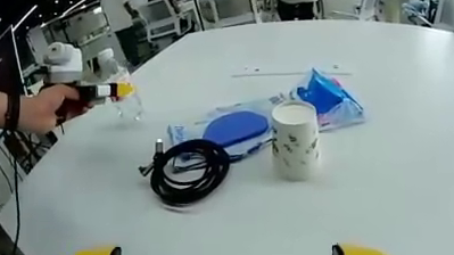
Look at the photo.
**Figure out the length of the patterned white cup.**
3.9 in

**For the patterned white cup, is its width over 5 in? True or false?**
False

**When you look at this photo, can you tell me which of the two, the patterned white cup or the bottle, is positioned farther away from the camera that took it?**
The bottle

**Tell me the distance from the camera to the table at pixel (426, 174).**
9.1 in

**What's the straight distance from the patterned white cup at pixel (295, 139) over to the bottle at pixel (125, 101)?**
14.7 in

